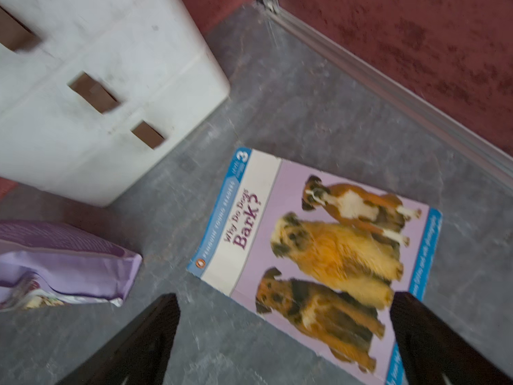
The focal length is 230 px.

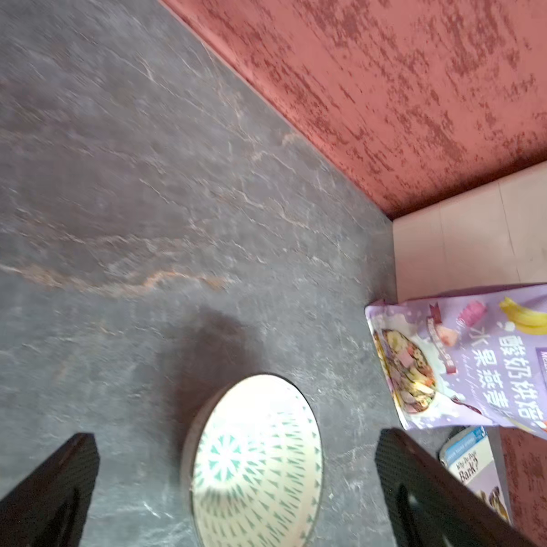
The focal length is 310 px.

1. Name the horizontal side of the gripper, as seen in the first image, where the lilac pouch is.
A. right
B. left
B
